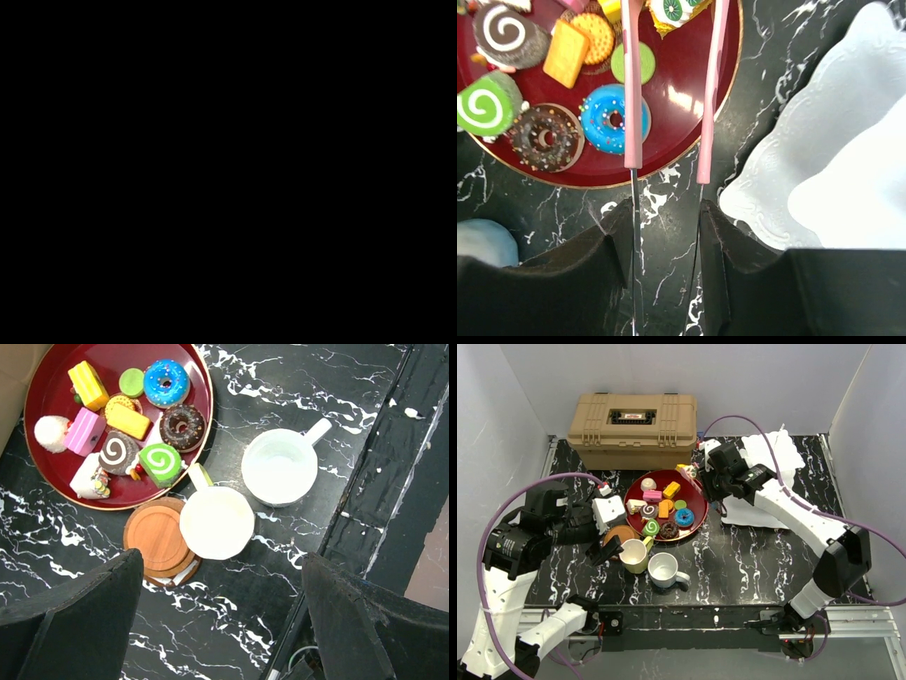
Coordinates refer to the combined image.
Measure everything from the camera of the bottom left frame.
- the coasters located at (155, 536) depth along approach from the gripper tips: 173 millimeters
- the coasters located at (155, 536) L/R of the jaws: Left
